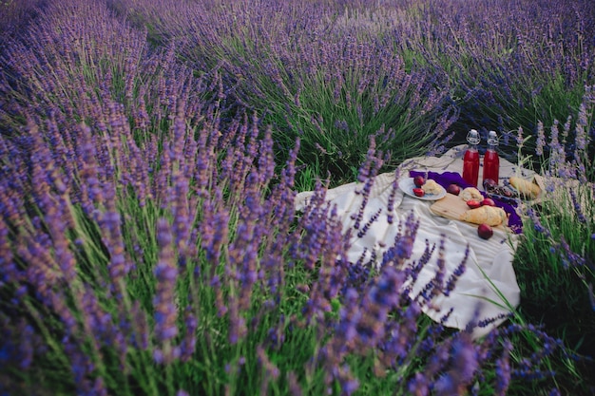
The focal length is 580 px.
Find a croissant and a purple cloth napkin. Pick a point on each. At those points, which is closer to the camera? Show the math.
Croissant: pixel (485, 216), depth ~ 240.0 cm
Purple cloth napkin: pixel (464, 184), depth ~ 271.1 cm
Comparison: 240.0 < 271.1
Answer: croissant
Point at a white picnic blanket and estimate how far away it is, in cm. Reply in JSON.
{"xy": [482, 257], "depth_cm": 226.9}
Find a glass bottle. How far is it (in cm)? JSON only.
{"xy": [471, 159], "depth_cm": 268.7}
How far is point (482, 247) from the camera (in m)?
2.319
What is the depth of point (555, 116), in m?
2.879
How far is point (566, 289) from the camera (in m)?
1.939
